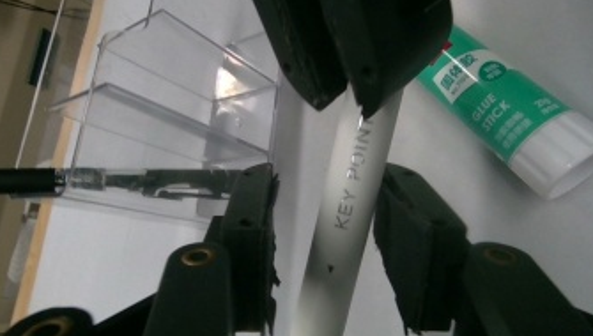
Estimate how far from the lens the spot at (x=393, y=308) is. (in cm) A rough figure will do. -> 15 centimeters
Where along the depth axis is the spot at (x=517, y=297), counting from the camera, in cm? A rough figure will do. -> 6 centimeters
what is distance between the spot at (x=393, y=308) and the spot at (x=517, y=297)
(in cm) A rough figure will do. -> 11 centimeters
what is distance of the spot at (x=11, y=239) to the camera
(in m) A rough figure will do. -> 1.22 meters
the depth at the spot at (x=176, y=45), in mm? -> 165 millimeters
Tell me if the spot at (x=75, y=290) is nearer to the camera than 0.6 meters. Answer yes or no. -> yes
